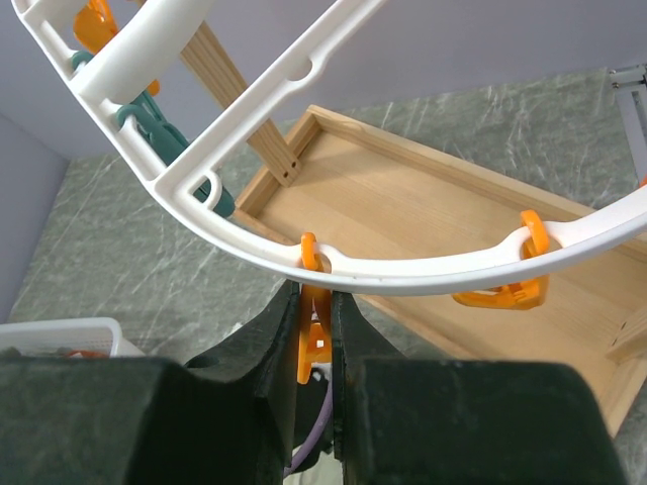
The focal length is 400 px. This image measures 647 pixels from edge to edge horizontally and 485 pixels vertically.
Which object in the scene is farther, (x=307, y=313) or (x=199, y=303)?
(x=199, y=303)

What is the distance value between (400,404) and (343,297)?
9.1 cm

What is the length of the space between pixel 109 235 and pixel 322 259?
80.1 centimetres

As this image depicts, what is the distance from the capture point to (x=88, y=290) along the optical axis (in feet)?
2.469

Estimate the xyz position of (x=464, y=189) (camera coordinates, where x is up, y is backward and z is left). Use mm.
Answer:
(74, -576, -193)

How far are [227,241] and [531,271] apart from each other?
0.092m

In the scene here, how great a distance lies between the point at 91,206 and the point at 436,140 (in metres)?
0.725

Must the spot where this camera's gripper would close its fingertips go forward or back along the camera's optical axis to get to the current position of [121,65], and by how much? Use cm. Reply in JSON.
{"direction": "forward", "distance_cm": 2.5}

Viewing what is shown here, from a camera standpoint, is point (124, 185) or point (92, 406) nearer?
point (92, 406)

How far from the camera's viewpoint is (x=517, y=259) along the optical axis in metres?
0.103

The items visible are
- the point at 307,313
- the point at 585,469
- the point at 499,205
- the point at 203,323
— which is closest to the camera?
the point at 585,469

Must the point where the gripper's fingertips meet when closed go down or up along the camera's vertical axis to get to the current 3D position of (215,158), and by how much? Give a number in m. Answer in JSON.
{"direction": "up", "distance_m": 0.049}

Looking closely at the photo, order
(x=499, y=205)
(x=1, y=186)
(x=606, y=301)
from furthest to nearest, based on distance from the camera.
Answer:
(x=1, y=186) → (x=499, y=205) → (x=606, y=301)

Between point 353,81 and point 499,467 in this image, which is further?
point 353,81

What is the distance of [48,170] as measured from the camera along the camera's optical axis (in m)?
0.916

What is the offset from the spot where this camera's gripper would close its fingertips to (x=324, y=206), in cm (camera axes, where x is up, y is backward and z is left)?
(7.3, -49.7, 0.7)

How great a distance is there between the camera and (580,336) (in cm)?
45.6

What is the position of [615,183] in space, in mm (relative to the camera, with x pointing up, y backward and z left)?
(75, -518, -374)

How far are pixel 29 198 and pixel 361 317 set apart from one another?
1.031 metres

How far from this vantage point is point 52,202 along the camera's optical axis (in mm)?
912

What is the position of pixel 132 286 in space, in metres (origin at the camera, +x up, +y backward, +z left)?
(-0.084, -0.720, 0.361)

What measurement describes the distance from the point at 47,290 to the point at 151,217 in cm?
26.4

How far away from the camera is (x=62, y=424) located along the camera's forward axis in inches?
1.20

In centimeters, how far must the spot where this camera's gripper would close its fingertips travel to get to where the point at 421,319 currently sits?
38.2

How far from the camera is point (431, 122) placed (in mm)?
650

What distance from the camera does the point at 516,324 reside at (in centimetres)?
48.3

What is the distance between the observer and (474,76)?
632 mm
